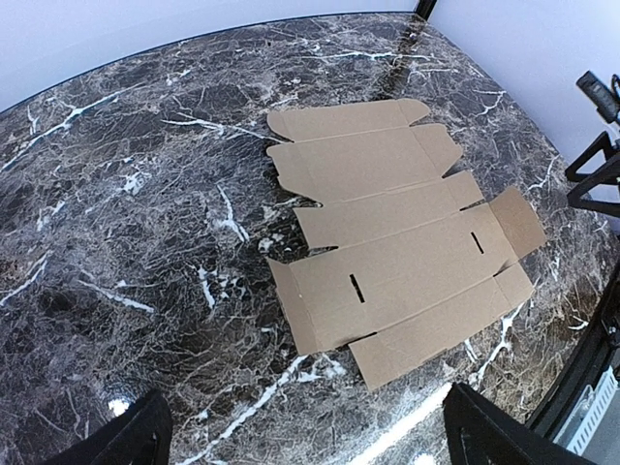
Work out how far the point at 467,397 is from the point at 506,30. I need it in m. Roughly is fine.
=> Looks like 0.80 meters.
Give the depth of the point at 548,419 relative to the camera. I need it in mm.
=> Around 281 millimeters.
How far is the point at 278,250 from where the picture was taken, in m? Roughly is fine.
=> 0.32 meters or so.
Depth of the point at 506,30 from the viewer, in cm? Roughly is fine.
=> About 55 centimeters from the camera.
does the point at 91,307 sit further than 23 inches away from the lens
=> no
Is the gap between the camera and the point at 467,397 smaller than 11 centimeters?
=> yes
